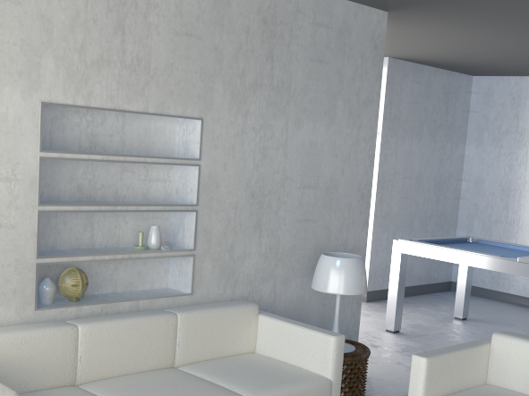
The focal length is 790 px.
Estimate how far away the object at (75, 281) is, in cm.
404.0
